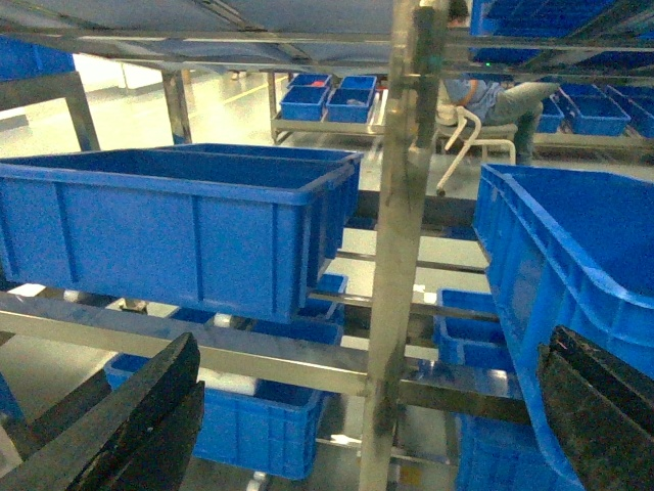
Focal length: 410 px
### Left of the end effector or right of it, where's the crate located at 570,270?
right

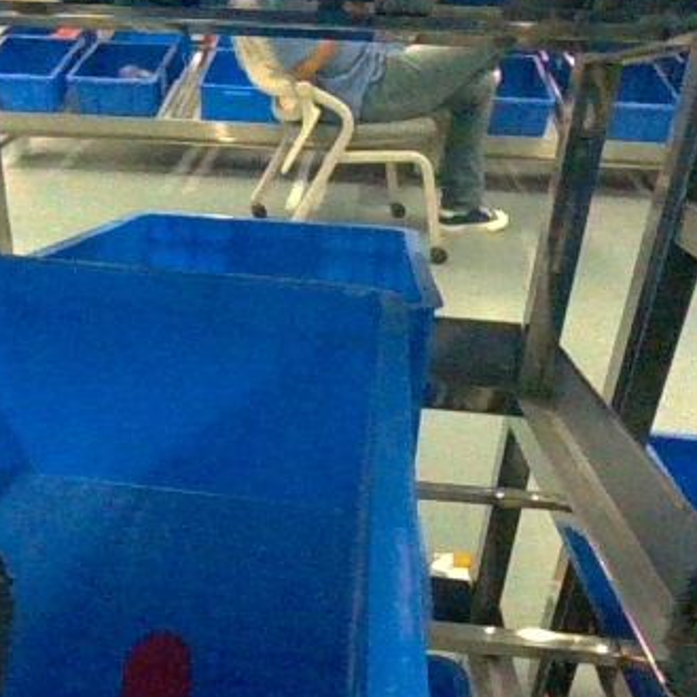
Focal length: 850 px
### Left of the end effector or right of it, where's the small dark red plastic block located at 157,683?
left

